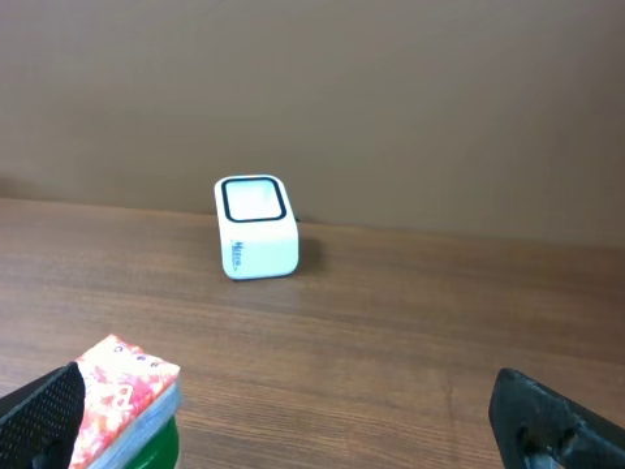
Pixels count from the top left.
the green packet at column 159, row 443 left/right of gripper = Left
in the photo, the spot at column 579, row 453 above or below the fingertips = Below
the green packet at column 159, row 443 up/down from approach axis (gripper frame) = 9.6 cm down
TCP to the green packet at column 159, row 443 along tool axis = 6.2 cm
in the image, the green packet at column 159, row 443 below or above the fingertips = Below
